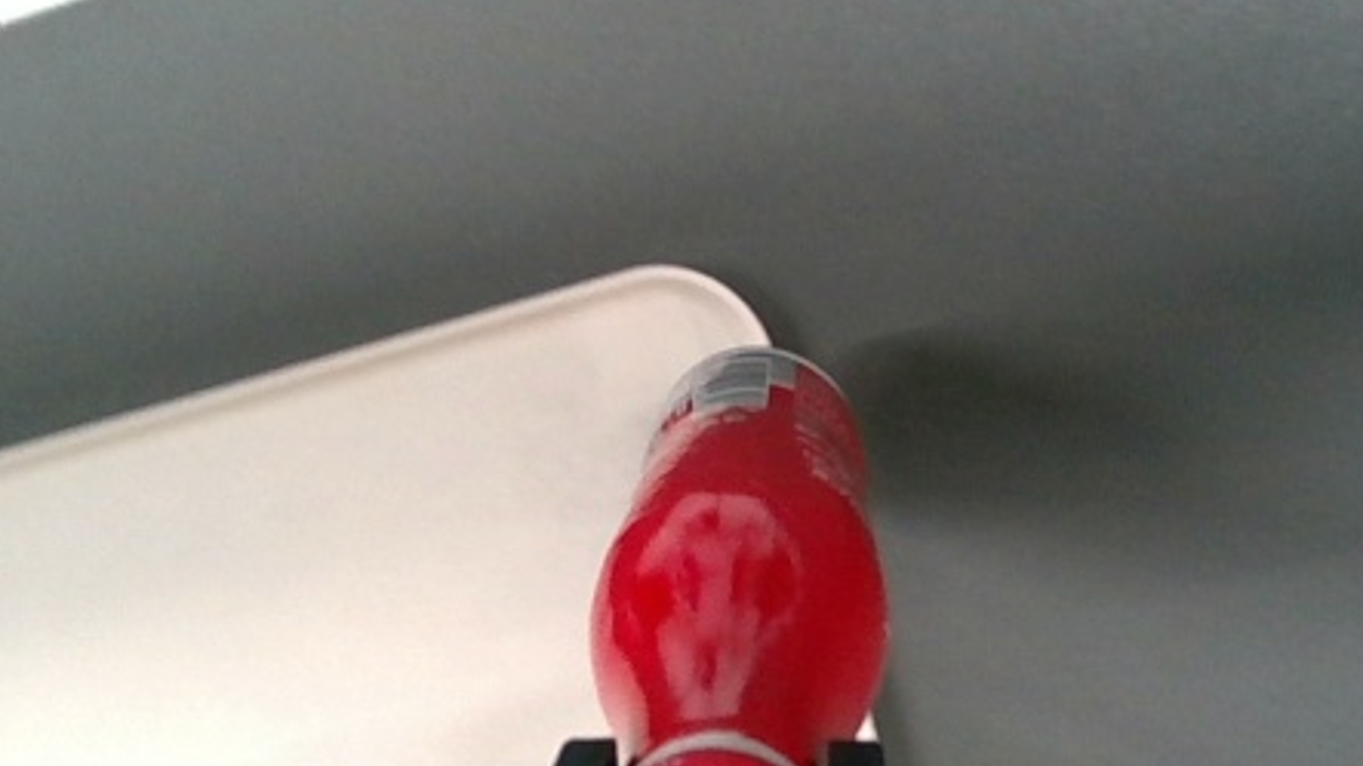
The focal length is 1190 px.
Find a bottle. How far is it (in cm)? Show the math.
Pixel: (730, 586)
Endpoints: (598, 692), (875, 692)
Size in the image = 875 - 598 = 277 px
True size ≈ 4.2 cm
Distance from the camera = focal length * true size / size in the image = 1190 * 4.2 / 277 = 18.0 cm
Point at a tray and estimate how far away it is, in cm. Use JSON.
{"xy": [152, 678], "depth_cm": 39.2}
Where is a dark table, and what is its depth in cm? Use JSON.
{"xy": [1321, 278], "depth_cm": 33.3}
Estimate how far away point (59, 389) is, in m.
0.390
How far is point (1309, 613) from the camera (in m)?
0.341
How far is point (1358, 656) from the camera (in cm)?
34.0
